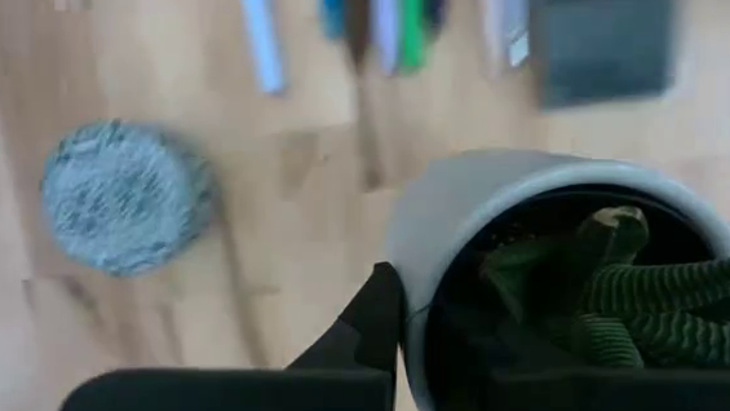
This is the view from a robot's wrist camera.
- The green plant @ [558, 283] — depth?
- 8.5 cm.
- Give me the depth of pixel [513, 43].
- 18.7 cm.
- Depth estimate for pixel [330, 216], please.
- 20.3 cm.
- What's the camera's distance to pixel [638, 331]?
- 7.5 cm.
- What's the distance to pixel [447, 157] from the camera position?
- 19.8 cm.
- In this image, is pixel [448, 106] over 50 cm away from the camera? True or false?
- False.
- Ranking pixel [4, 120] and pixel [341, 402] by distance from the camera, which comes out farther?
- Pixel [4, 120].
